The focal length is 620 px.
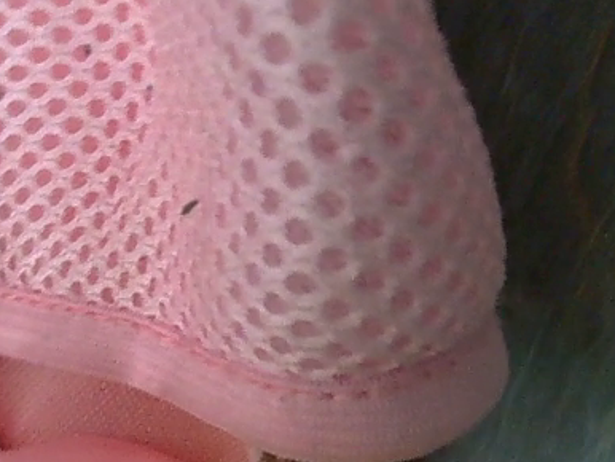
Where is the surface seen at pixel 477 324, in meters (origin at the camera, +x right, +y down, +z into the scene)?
(0.018, 0.010, 0.066)

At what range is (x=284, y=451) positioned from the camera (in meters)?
0.063

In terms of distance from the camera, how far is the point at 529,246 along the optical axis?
4.07 inches

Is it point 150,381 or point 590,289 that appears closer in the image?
point 150,381

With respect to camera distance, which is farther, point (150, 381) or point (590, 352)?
point (590, 352)

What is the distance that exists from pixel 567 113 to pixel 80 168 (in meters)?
0.070

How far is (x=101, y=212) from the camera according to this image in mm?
77

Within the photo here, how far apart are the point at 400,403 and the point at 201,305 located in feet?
0.076

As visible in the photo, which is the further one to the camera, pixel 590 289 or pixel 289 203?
pixel 590 289

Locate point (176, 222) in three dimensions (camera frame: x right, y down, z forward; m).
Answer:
(-0.015, -0.001, 0.069)

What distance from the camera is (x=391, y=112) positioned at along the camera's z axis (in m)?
0.056

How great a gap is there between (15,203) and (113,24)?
0.084ft

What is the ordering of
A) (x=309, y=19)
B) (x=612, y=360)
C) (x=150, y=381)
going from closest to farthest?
(x=309, y=19) < (x=150, y=381) < (x=612, y=360)

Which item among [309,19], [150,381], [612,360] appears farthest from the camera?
[612,360]

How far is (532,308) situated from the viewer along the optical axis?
10.5cm

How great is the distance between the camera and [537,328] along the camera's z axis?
0.343ft

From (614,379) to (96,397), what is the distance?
7.8 cm

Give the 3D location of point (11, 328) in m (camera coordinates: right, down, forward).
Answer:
(-0.040, 0.013, 0.081)

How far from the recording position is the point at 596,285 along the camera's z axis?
96 mm

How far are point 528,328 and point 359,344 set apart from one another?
56 millimetres

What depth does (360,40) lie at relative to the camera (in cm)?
5.4

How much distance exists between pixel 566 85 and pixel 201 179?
6.1 cm

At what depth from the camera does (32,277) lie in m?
0.080
